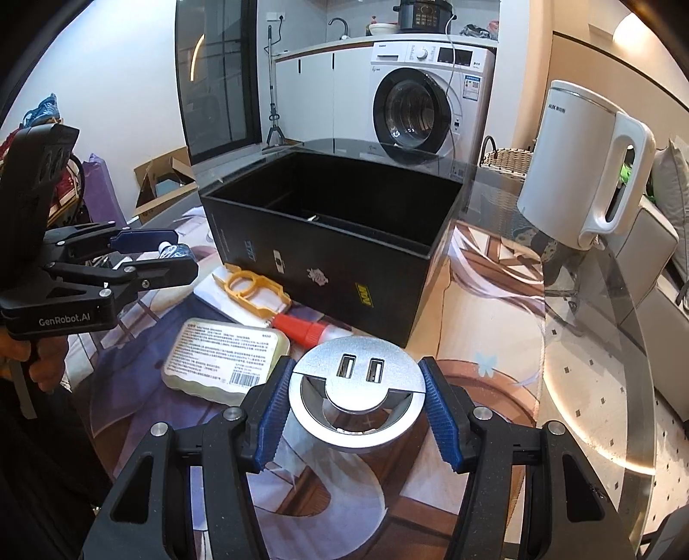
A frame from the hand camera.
- Please give distance of the pale labelled pack at (224,358) from the blue bottle at (175,250).
A: 3.6 cm
B: 7.4 cm
C: 15.0 cm
D: 1.8 cm
- B
- Need the closer of the pale labelled pack at (224,358) and the red-capped tube at (302,330) to the camera.
A: the red-capped tube
B: the pale labelled pack
- B
- Hey, which is nearer the camera, the round silver USB socket disc at (353,401) or the open black box at (327,267)?
A: the round silver USB socket disc
B: the open black box
- A
- Which one's nearer, the spot at (522,235) or the blue bottle at (175,250)?
A: the blue bottle at (175,250)
B: the spot at (522,235)
- A
- Which is farther from the spot the photo was taken from, the spot at (414,363) or the spot at (138,366)?
A: the spot at (414,363)
B: the spot at (138,366)
- B
- Is the spot at (158,414) out past 30 cm from the camera?
A: Yes
B: No
- B
- How far into the scene is the spot at (195,331), counting from the camera?
A: 7.7 cm
B: 15.5 cm
- B
- Is it more than 200 cm from the camera to the spot at (380,103)?
A: No
B: Yes
- A
